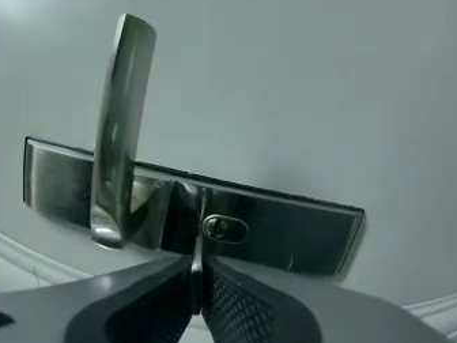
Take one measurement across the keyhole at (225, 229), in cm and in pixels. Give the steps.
Real size ~ 3.7 cm
Edge pixels: (202, 225), (246, 233)
Apparent size = sqrt((246 - 202)**2 + (233 - 225)**2) = 45 px
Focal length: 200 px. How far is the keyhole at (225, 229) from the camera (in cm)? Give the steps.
Distance from the camera = focal length * real size / apparent size = 200 * 3.7 / 45 = 16.4 cm
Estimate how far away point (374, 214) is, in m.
0.170
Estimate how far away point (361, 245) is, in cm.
17.5
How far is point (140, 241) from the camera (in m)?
0.162
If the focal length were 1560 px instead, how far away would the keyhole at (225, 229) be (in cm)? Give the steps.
Distance from the camera = focal length * real size / apparent size = 1560 * 3.7 / 45 = 128.3 cm
